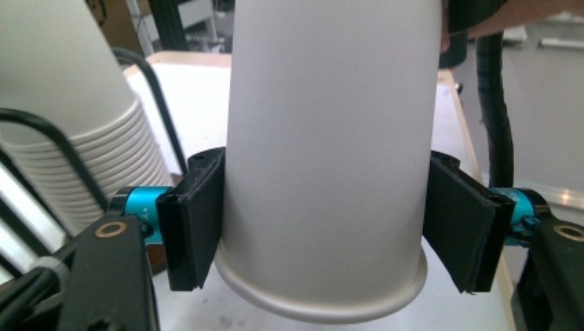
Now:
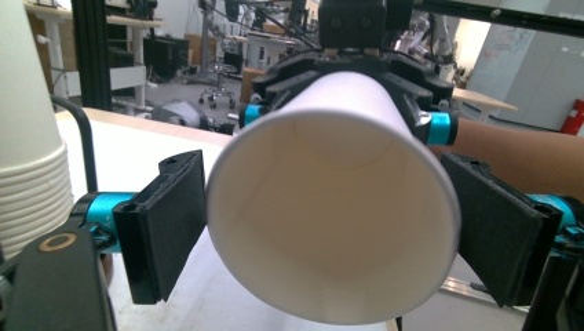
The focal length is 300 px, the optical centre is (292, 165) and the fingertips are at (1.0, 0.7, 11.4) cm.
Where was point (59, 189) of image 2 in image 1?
[144, 142]
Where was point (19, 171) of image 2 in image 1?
[105, 131]
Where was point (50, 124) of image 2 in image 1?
[121, 81]
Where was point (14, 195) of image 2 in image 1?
[106, 154]
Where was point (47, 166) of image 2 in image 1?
[127, 122]
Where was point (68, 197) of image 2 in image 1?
[153, 148]
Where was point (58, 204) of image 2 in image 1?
[147, 156]
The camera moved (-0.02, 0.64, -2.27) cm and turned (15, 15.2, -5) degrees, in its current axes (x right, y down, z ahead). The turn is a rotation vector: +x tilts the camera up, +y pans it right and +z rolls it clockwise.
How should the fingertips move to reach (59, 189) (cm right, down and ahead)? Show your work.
In image 1: (144, 142)
Lens distortion: small
Without the rotation = (144, 142) rotated by (-15, -15.2, 5) degrees = (24, 205)
Shift in x = 24 - 59 = -35 px
Pixels from centre = 24 - 292 = -268 px
Depth = (focal length · move right - pixels from centre · move ahead) / shift = (300 · (-0.02) - (-268) · (-2.27)) / (-35) = (-6 - 608.36) / (-35) = -614.36 / (-35) = 17.6 cm
Right of the camera = (x - centre x) · depth / focal length = (59 - 292) · 17.6 / 300 = -13.7 cm
Down from the camera = (y - centre y) · depth / focal length = (189 - 165) · 17.6 / 300 = 1.4 cm
Offset = (right, down, depth) - fingertips = (-13.7, 1.4, 17.6) - (1.0, 0.7, 11.4) = (-14.7, 0.7, 6.2) cm
Between the fingers? no
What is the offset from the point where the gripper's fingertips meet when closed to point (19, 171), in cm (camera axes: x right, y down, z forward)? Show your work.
In image 1: (105, 131)
Lens distortion: small
Without the rotation = (105, 131) rotated by (-15, -15.2, 5) degrees = (-29, 187)
Shift in x = -29 - 19 = -48 px
Pixels from centre = -29 - 292 = -321 px
Depth = (focal length · move right - pixels from centre · move ahead) / shift = (300 · (-0.02) - (-321) · (-2.27)) / (-48) = (-6 - 728.67) / (-48) = -734.67 / (-48) = 15.3 cm
Right of the camera = (x - centre x) · depth / focal length = (19 - 292) · 15.3 / 300 = -13.9 cm
Down from the camera = (y - centre y) · depth / focal length = (171 - 165) · 15.3 / 300 = 0.3 cm
Offset = (right, down, depth) - fingertips = (-13.9, 0.3, 15.3) - (1.0, 0.7, 11.4) = (-14.9, -0.4, 3.9) cm
Between the fingers? no
